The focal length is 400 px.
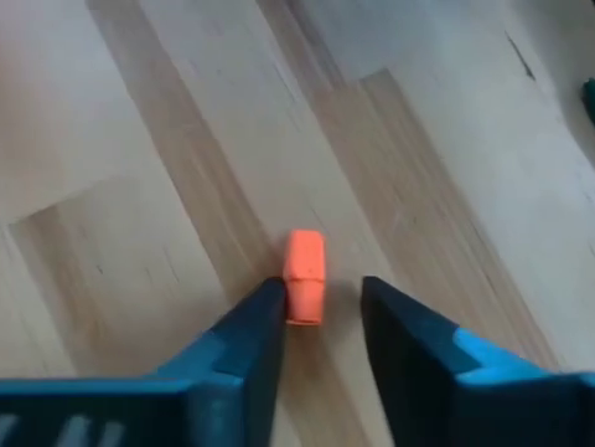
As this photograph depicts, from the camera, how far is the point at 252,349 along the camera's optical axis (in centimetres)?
6.6

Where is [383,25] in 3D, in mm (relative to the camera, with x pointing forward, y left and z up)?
(118, -25, 58)

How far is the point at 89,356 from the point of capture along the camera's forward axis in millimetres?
101

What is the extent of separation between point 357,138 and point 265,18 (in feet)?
0.141

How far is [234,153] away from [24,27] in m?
0.065

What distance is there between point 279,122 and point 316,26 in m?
0.031

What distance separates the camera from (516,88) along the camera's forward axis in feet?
0.400

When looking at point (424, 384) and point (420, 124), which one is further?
point (420, 124)

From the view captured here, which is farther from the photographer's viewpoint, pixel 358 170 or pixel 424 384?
pixel 358 170

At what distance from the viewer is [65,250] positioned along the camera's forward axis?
10.2 centimetres

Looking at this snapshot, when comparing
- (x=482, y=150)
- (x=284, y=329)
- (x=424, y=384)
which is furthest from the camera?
(x=482, y=150)

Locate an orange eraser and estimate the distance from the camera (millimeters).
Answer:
(305, 273), 101 millimeters

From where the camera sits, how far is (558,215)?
12.0 centimetres

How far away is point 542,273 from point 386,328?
0.063 meters

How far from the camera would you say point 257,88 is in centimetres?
11.2

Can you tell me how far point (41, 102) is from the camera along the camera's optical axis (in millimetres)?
104

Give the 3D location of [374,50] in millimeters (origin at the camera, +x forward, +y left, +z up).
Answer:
(117, -23, 50)

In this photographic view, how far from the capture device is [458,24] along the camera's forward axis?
121 mm
